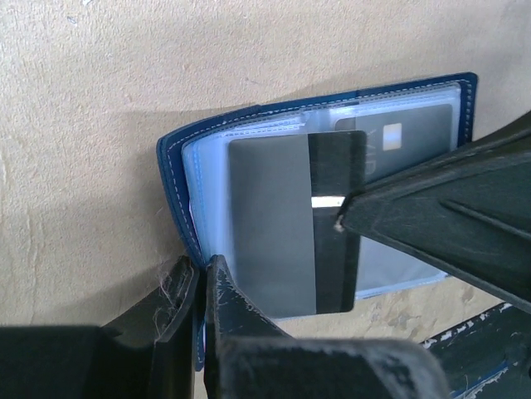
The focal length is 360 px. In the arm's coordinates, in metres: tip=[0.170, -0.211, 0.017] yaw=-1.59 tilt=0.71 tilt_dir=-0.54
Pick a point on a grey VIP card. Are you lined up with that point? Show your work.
Grey VIP card: at (409, 133)
Where the gripper would land if lowered straight down: (196, 255)
Offset right in the picture ≈ 0.084 m
Offset up in the picture ≈ 0.053 m
Picture right, in the arm's axes = (cos(yaw), sin(yaw)) = (cos(-1.59), sin(-1.59)) = (-0.019, -1.000)
Picture up, in the arm's axes = (-sin(yaw), cos(yaw)) = (1.000, -0.019)
Move = offset right × picture right + offset up × picture up = 0.084 × (-0.019, -1.000) + 0.053 × (1.000, -0.019) = (0.051, -0.085) m
Target = tip + move = (0.170, -0.211) + (0.051, -0.085) = (0.221, -0.296) m
Length of the move = √(0.051² + (-0.085)²) = 0.099 m
Lined up (within 0.02 m)? 0.099 ≥ 0.02, so no
